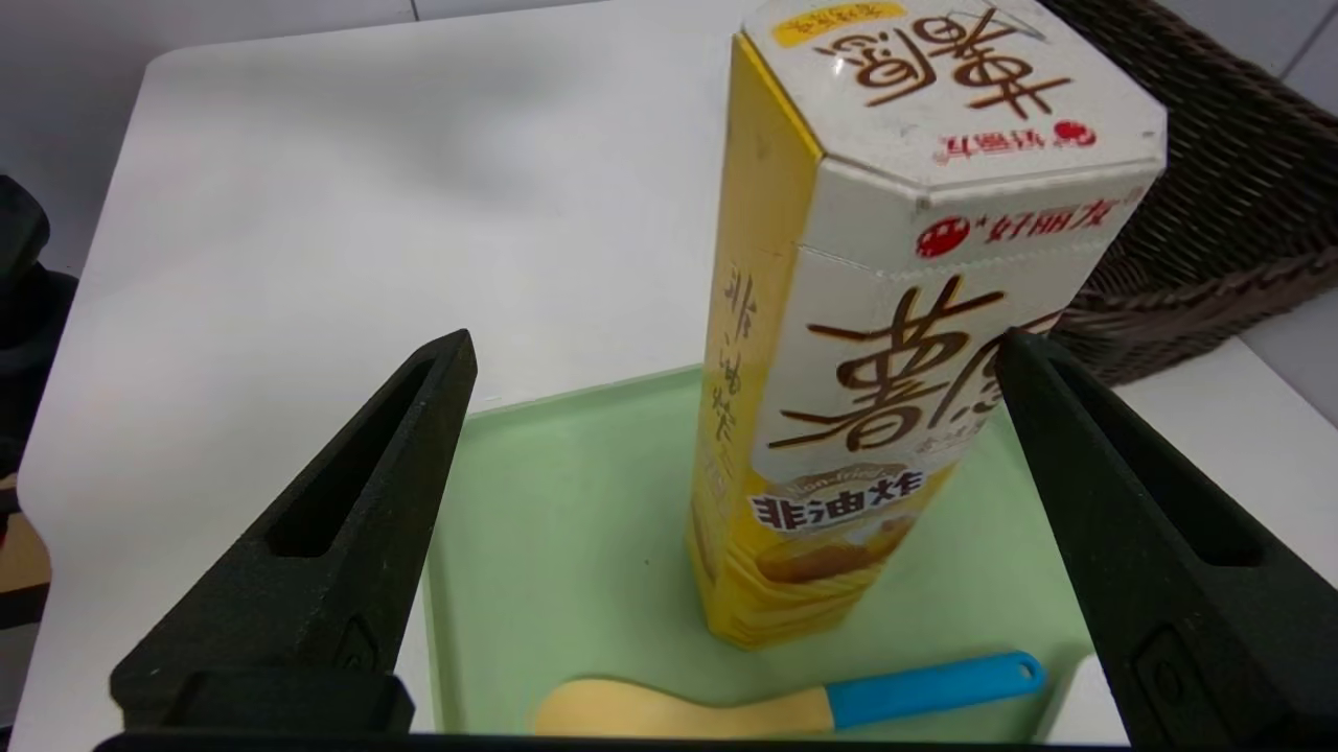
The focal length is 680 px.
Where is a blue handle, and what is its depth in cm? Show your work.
Location: (983, 680)
Edges: (830, 707), (1042, 669)
Apparent span = √((1042 − 830)² + (707 − 669)²) = 215 px
Actual span ≈ 7.9 cm
Distance = focal length × actual span ÷ apparent span = 680 × 7.9 ÷ 215 = 25.0 cm
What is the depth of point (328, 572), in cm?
7.0
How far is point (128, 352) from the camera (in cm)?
34.1
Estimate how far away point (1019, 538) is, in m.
0.288
